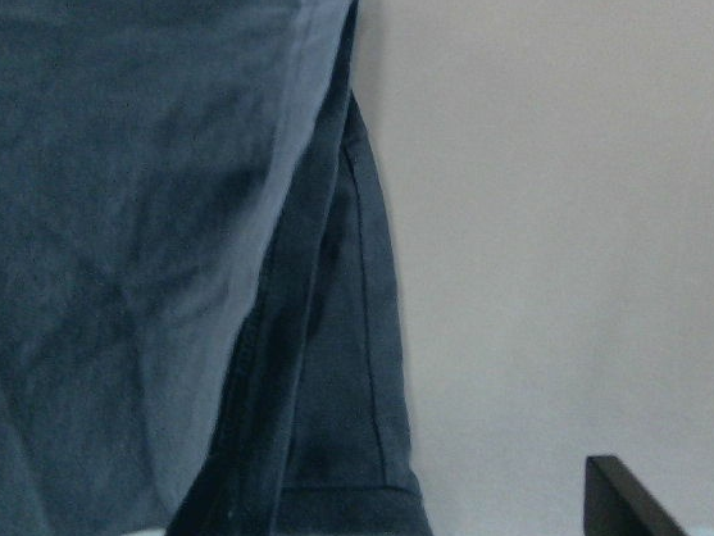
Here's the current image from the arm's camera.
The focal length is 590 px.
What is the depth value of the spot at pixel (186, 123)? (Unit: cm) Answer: 22.7
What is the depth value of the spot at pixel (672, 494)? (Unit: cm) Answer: 20.5
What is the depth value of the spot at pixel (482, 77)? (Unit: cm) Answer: 24.3
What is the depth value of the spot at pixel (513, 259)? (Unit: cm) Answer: 22.0
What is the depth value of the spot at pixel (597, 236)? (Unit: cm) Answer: 22.7
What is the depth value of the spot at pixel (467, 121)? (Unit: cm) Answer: 23.6
